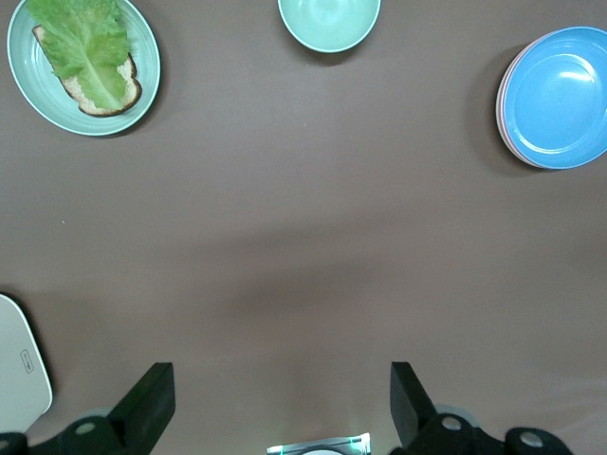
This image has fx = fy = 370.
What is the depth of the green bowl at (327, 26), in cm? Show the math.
Physical span ≈ 11.4 cm
Edge pixels: (286, 26), (372, 26)
Span in pixels = 372 - 286 = 86 px
Depth = focal length × physical span / span in pixels = 370 × 11.4 / 86 = 49.0 cm
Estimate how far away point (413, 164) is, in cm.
57.8
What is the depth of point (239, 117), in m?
0.548
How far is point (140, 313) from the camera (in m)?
0.609
